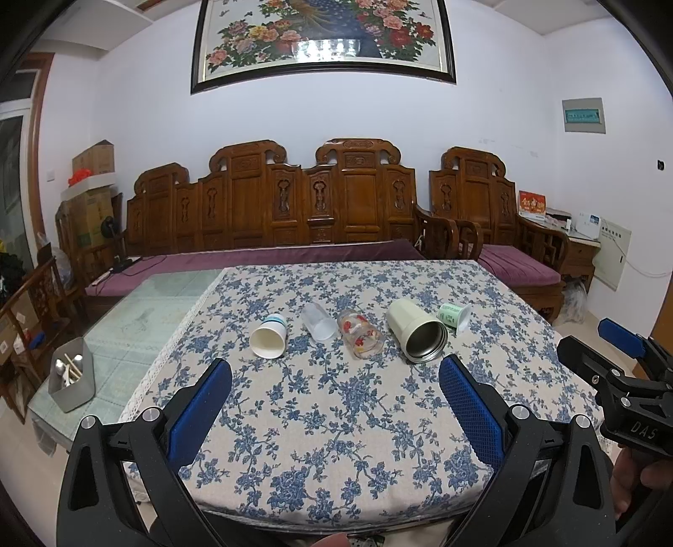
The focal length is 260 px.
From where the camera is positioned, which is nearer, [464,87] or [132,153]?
[464,87]

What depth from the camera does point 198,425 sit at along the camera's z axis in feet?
0.25

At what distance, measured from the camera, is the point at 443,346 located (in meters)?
0.46

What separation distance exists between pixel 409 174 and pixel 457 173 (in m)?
0.35

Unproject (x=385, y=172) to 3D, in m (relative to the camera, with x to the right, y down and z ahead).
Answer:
(0.300, -0.698, 1.466)

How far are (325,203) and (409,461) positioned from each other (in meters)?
1.44

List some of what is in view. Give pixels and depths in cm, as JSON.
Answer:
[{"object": "floral tablecloth", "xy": [337, 421], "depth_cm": 35.2}]

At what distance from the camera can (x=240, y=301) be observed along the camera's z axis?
2.233ft

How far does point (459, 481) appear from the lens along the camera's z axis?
0.24m

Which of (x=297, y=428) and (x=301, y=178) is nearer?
(x=297, y=428)

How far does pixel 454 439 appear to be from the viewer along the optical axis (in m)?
0.30

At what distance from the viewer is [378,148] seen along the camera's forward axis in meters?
1.42

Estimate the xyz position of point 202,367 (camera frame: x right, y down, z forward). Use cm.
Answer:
(-27.0, 16.3, 45.2)

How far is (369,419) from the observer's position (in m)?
0.35

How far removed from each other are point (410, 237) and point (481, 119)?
1.06 meters

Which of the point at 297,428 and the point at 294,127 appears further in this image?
the point at 294,127

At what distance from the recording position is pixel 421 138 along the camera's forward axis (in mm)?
1410

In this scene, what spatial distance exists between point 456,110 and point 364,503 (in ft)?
6.48
